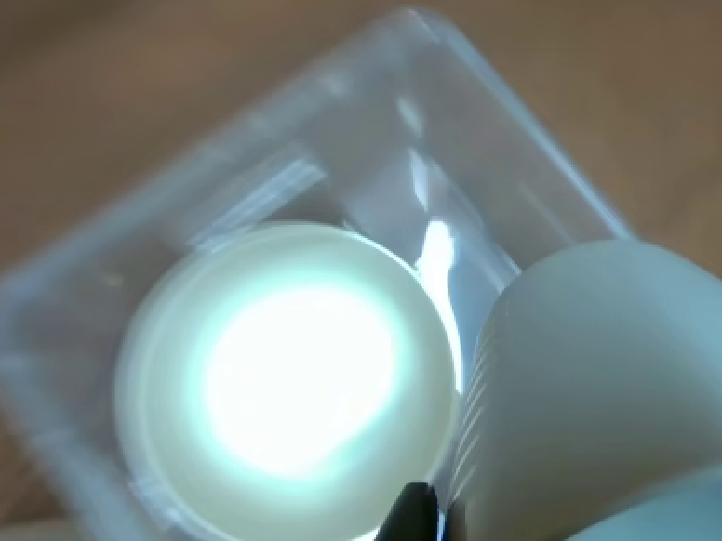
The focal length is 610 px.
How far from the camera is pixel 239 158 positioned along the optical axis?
318 millimetres

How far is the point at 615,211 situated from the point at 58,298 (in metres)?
0.352

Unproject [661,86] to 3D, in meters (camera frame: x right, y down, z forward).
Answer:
(0.233, -0.144, 0.445)

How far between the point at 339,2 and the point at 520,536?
0.487 m

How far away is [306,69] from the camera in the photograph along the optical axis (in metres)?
0.475

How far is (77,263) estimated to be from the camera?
312 mm

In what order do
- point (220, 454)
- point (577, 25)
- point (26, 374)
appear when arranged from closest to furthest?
1. point (26, 374)
2. point (220, 454)
3. point (577, 25)

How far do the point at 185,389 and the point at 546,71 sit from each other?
34.2 cm

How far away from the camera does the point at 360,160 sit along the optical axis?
0.449m

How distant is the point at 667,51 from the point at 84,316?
1.462 feet

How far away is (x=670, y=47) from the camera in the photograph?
0.453m

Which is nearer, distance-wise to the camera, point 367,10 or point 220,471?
point 220,471

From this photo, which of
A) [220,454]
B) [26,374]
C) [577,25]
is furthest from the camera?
[577,25]

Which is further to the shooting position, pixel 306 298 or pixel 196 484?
pixel 306 298

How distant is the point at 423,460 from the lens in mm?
318

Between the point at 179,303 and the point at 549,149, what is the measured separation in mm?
279

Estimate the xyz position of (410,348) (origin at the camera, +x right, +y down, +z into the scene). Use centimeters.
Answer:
(3.1, 4.8, 37.0)

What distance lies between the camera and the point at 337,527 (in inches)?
12.18

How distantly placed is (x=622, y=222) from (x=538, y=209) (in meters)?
0.062

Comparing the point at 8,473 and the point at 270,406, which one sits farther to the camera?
the point at 8,473

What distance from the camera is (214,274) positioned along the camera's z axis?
344mm

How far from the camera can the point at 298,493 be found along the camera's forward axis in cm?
35.0

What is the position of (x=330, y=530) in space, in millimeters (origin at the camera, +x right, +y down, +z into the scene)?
(-15, 133, 308)
